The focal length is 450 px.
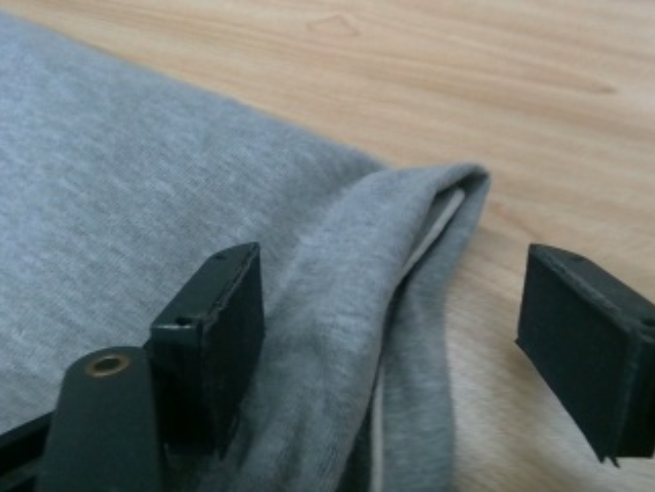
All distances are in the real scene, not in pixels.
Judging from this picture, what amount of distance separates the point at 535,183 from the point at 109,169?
12.5 centimetres

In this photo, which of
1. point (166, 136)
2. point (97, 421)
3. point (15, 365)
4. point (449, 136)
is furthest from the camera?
point (449, 136)

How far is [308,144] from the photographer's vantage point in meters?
0.116

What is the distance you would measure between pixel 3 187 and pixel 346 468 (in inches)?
4.42

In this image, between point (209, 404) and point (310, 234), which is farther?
point (310, 234)

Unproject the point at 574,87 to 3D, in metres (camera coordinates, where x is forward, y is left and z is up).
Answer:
(0.145, -0.083, 0.054)

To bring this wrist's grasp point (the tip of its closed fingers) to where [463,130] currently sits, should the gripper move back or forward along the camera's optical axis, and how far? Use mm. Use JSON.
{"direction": "forward", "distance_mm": 31}

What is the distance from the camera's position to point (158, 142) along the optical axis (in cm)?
12.4

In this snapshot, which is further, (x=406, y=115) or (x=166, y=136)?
(x=406, y=115)

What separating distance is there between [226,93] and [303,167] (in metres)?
0.069

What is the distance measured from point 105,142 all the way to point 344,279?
0.090 m

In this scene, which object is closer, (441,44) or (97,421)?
(97,421)

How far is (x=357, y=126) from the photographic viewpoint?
0.489 feet

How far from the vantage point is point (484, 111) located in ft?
0.475

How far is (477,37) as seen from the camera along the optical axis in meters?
0.160

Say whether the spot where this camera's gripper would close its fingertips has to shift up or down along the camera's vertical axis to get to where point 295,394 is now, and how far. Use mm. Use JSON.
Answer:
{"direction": "down", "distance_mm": 23}

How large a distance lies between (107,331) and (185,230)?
0.089 ft

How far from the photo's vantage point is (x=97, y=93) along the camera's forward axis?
0.141 meters

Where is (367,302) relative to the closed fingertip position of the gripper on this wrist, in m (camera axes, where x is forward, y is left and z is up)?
(-0.024, 0.007, -0.005)

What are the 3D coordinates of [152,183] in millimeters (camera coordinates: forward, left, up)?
(117, 45, 16)

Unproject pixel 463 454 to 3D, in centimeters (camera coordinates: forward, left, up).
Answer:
(10.2, -3.2, -4.9)

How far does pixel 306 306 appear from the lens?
9.6 cm

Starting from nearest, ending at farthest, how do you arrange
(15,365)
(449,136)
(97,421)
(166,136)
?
(97,421)
(15,365)
(166,136)
(449,136)

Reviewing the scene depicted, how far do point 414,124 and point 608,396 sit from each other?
0.341ft

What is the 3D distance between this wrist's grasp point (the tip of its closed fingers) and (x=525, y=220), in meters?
0.047

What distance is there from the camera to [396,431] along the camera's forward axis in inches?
3.31

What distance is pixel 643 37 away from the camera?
150 mm
